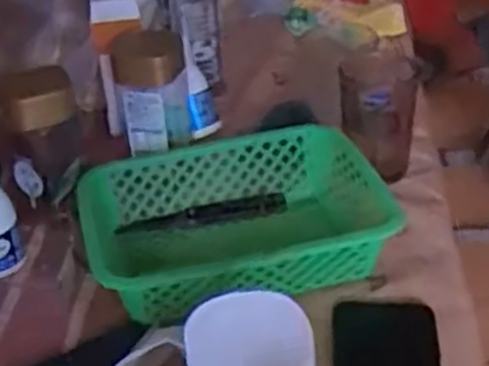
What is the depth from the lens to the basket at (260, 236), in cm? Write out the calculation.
Edges: (85, 256), (390, 190)
Real size across the line of sight ≈ 27.0 cm
Size in the image = √((390 − 85)² + (256 − 190)²) = 312 px
Focal length ≈ 860 px
Distance = focal length × real size ÷ size in the image = 860 × 27.0 ÷ 312 = 74.4 cm
